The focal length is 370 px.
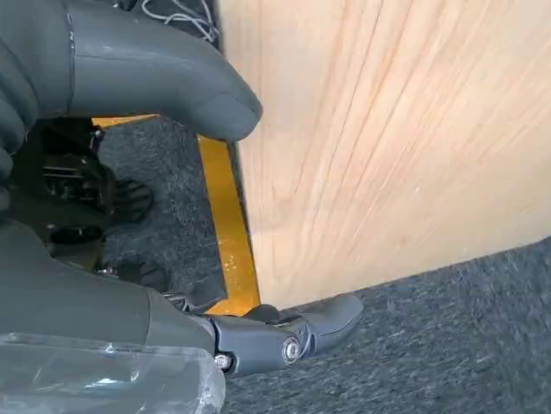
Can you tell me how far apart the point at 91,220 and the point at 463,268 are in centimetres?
66.4

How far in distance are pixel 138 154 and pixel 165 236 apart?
206mm

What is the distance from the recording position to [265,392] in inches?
24.30

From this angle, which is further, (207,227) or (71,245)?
(207,227)

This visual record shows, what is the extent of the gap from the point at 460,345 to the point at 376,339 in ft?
0.48

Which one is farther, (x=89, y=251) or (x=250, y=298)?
(x=250, y=298)

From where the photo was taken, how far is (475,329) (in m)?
0.67

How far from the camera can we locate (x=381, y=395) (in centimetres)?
62.4

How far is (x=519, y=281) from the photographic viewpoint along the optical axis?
2.345 feet

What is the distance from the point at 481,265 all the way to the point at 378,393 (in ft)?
1.05

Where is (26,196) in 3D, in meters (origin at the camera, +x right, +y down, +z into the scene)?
(-0.187, -0.008, 0.272)

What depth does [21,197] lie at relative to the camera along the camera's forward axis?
270 mm

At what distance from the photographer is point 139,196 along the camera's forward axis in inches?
28.82

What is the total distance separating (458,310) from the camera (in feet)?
2.26

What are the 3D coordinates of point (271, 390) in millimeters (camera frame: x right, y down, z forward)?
(-7, 307, 619)

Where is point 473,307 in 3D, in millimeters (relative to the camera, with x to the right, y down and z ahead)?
(365, 185, 692)

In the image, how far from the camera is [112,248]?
701 millimetres

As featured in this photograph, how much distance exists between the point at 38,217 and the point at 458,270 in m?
0.70

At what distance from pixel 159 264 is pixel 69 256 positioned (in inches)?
13.06

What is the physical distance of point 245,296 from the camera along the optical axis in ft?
2.21

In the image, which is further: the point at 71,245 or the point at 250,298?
the point at 250,298
